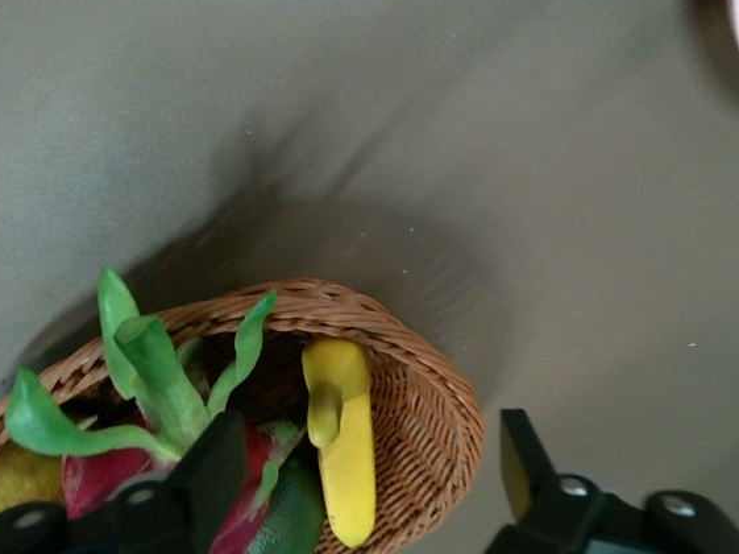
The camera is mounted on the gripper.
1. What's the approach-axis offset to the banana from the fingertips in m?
0.090m.
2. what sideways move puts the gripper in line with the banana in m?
0.022m to the left.
